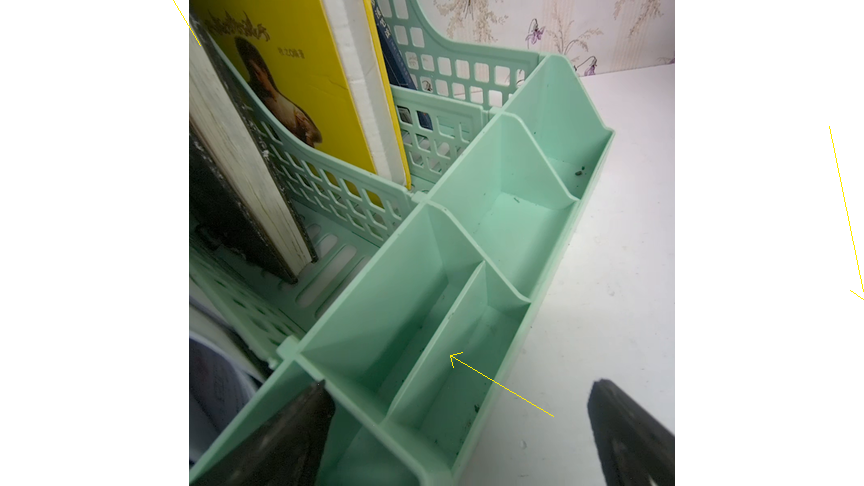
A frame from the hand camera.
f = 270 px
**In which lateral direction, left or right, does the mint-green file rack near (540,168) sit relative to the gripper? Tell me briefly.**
My answer: right.

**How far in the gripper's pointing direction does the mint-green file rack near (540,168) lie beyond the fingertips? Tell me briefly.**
The mint-green file rack near (540,168): 12.1 centimetres.

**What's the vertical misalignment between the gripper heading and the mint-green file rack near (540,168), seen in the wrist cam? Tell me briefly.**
Target offset 4.6 centimetres up.

